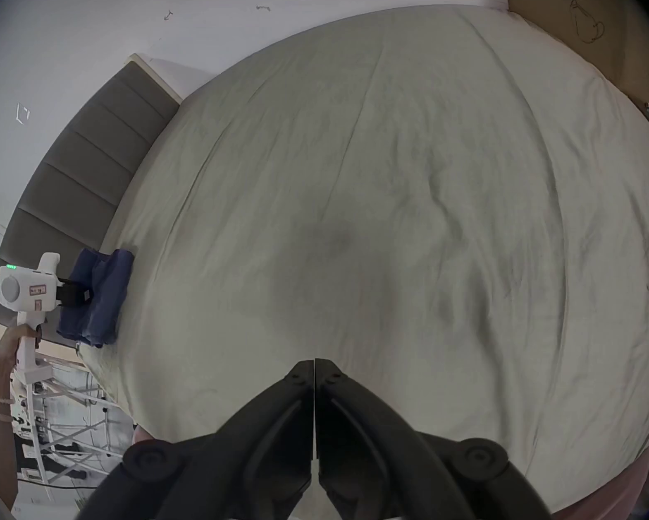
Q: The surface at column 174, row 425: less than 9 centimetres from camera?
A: Nope
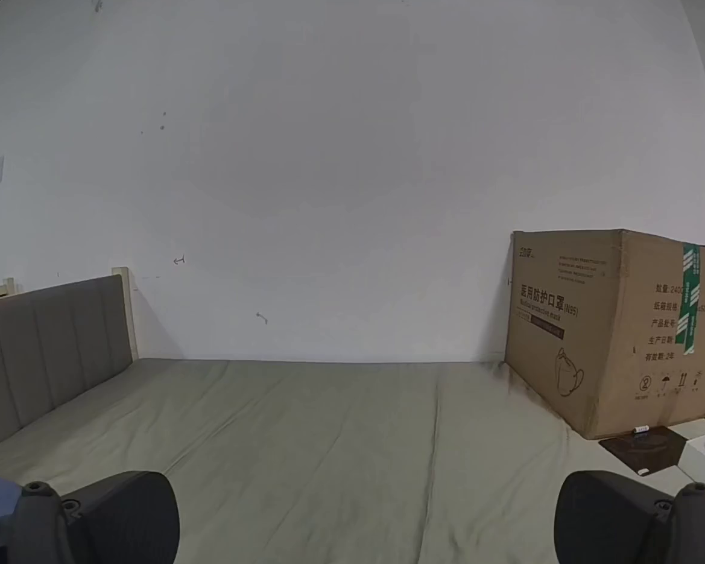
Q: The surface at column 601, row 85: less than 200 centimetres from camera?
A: Yep
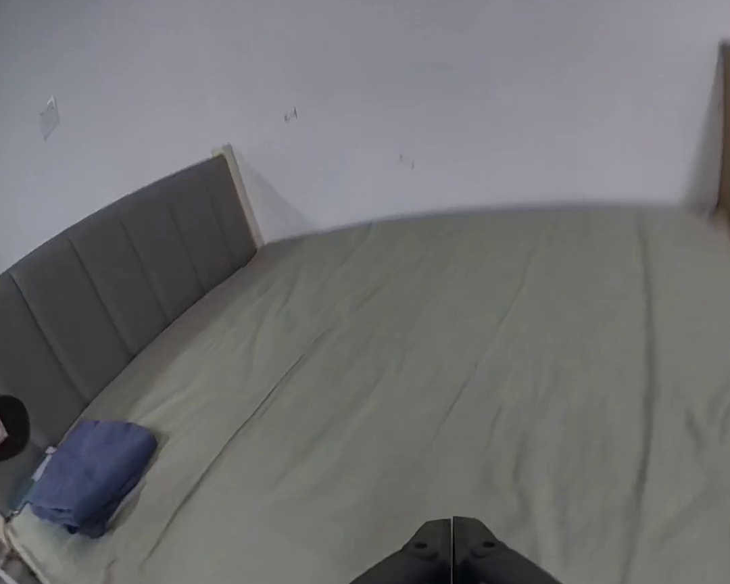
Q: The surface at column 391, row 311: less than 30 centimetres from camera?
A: Nope
